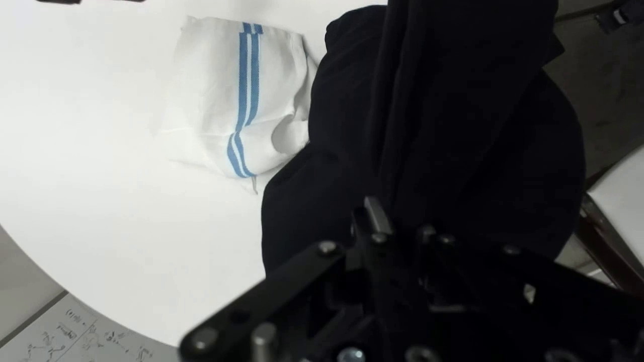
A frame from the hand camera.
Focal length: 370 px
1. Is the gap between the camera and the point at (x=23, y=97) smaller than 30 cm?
no
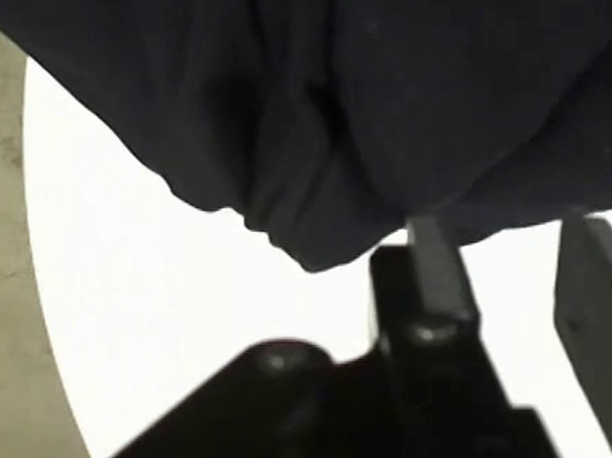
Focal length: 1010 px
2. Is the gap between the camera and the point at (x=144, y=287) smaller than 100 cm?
yes
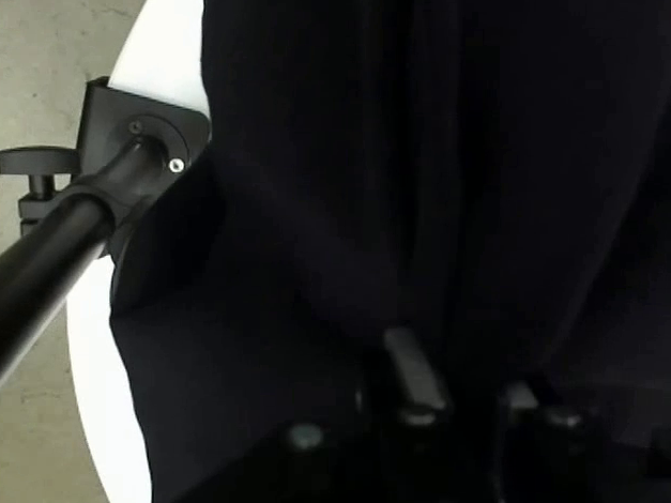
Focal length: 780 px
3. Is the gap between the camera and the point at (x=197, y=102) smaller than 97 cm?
yes
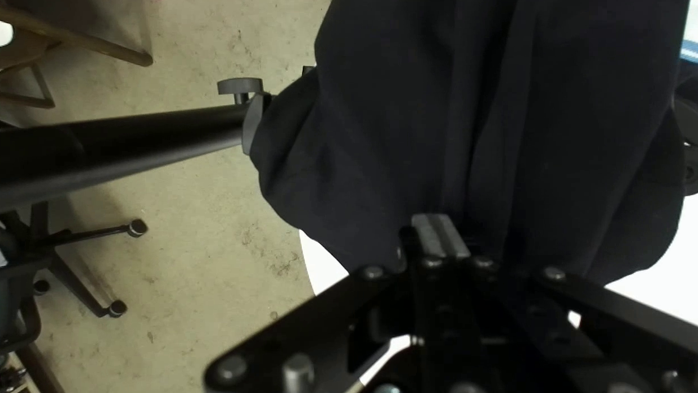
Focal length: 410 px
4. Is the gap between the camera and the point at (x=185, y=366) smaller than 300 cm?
yes
